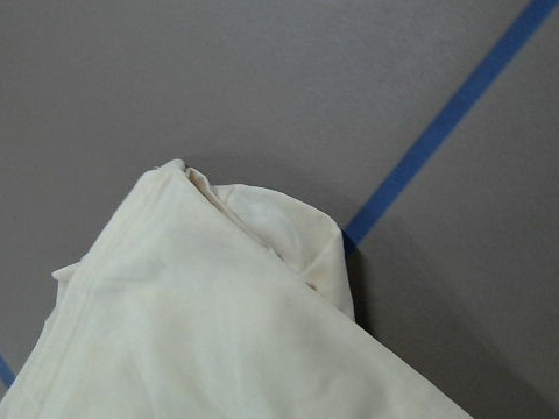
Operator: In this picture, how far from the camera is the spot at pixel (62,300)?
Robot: 32.9 cm
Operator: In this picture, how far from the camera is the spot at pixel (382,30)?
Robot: 25.8 cm
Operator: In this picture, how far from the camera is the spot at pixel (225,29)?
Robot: 30.1 cm
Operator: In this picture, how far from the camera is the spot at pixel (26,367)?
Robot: 33.8 cm
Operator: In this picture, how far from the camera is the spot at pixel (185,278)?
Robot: 27.4 cm
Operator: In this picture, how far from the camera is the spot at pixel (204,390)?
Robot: 26.0 cm
